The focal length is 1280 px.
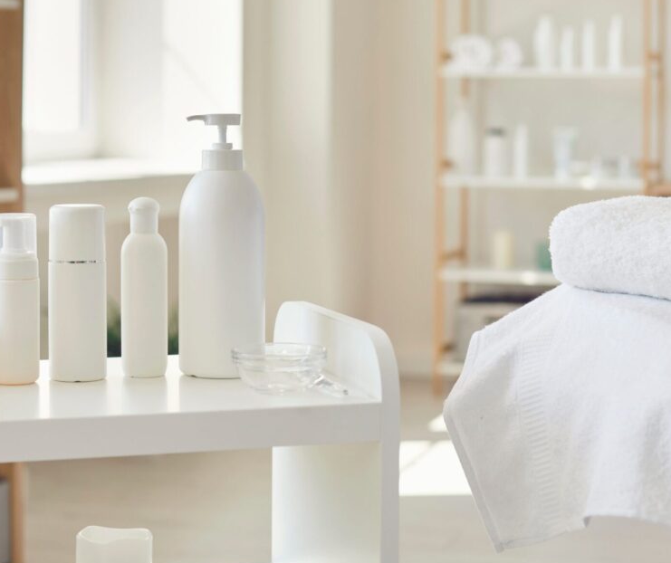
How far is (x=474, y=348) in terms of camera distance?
1513mm

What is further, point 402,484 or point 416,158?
point 416,158

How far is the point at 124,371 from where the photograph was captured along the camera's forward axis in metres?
1.39

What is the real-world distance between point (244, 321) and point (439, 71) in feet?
10.0

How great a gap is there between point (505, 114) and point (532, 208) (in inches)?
14.0

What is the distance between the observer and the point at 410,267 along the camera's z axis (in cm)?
477

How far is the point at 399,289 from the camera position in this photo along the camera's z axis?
4.79 meters

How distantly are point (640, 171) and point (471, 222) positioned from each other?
29.6 inches

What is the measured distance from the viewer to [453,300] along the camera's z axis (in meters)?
4.76

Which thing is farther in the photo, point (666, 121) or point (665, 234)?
point (666, 121)

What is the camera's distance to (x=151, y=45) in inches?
160

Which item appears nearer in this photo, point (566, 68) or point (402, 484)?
point (402, 484)

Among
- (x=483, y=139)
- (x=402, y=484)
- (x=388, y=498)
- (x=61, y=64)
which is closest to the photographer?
(x=388, y=498)

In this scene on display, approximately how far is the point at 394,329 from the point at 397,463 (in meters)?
3.54

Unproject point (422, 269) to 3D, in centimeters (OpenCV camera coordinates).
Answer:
(32, -5, 476)

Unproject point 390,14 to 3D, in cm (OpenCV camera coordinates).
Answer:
(20, -99, 471)

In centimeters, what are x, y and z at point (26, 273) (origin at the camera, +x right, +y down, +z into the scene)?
(-32, -1, 133)

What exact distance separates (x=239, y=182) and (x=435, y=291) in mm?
3086

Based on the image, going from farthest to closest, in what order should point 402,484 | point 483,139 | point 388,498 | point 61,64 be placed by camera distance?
point 483,139
point 61,64
point 402,484
point 388,498

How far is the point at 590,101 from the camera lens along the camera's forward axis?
449 cm

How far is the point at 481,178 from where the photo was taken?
4.30 meters

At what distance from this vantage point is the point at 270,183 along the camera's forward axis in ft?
14.4

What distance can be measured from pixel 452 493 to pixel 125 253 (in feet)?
6.58
